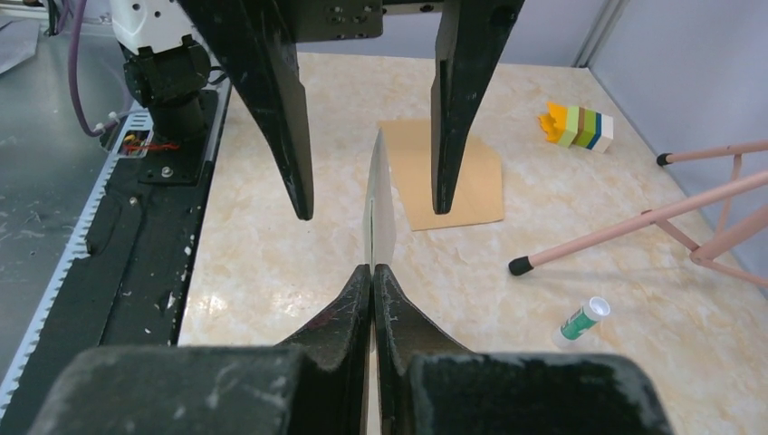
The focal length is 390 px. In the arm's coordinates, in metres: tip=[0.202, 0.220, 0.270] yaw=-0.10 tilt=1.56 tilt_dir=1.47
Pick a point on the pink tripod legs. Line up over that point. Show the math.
Pink tripod legs: pixel (634, 222)
Where the gripper would land: (334, 428)
Error right in the image: about 0.289 m
Error up in the image: about 0.175 m
Image right, in the arm's axes = (cos(yaw), sin(yaw)) = (cos(-0.10), sin(-0.10)) = (0.995, -0.100)
Image up, in the arm's axes = (-sin(yaw), cos(yaw)) = (0.100, 0.995)
Move = error right * image right + error up * image up = 0.289 * (0.995, -0.100) + 0.175 * (0.100, 0.995) = (0.305, 0.145) m
New position = tip + move = (0.202, 0.220) + (0.305, 0.145) = (0.507, 0.365) m
Length of the move = sqrt(0.305^2 + 0.145^2) = 0.338 m
Lined up already (within 0.02 m)? 0.338 >= 0.02, so no
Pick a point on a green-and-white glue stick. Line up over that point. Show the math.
Green-and-white glue stick: pixel (580, 322)
Where the gripper would land: (334, 428)
Error right in the image: about 0.231 m
Error up in the image: about 0.086 m
Image right, in the arm's axes = (cos(yaw), sin(yaw)) = (cos(-0.10), sin(-0.10)) = (0.995, -0.100)
Image up, in the arm's axes = (-sin(yaw), cos(yaw)) = (0.100, 0.995)
Move = error right * image right + error up * image up = 0.231 * (0.995, -0.100) + 0.086 * (0.100, 0.995) = (0.238, 0.062) m
New position = tip + move = (0.202, 0.220) + (0.238, 0.062) = (0.440, 0.282) m
Length of the move = sqrt(0.238^2 + 0.062^2) = 0.246 m
Lined up already (within 0.02 m)? 0.246 >= 0.02, so no
